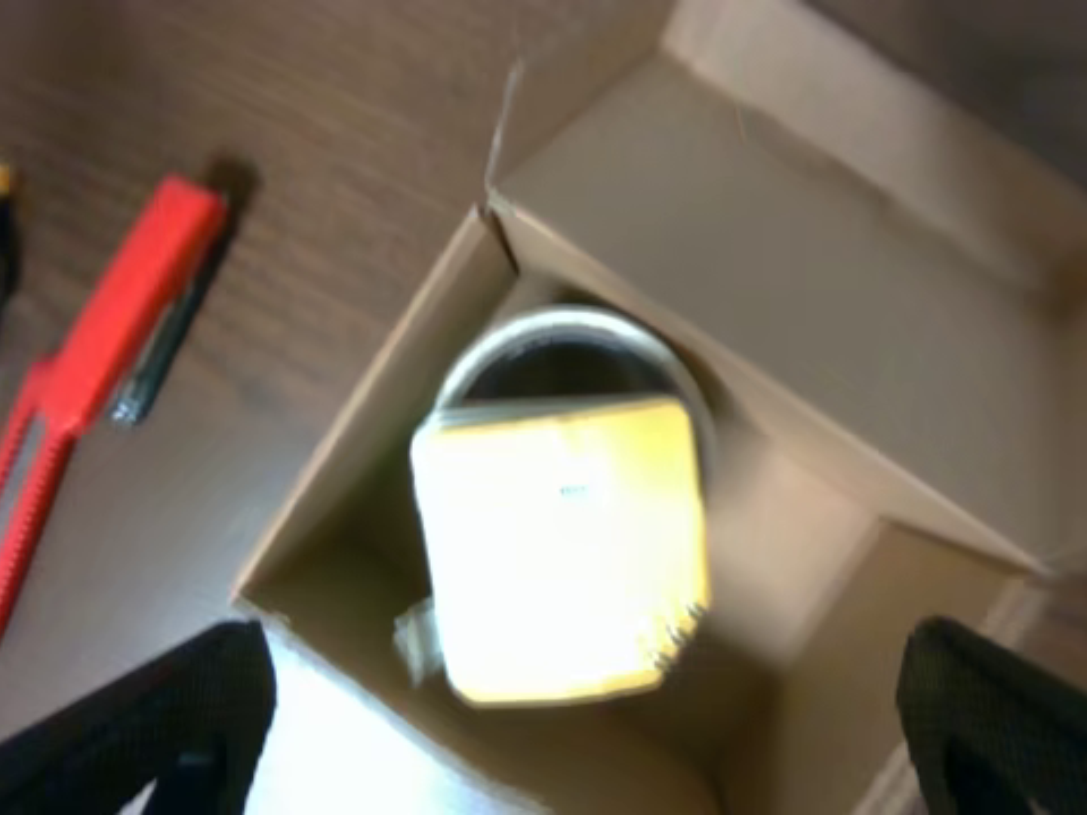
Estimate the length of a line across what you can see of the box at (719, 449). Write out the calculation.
True size ≈ 19.6 cm
Edge pixels: (437, 260), (1003, 640)
Apparent size = √((1003 - 437)² + (640 - 260)²) = 682 px
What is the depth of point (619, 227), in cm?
22.3
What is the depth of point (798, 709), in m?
0.278
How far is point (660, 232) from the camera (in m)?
0.229
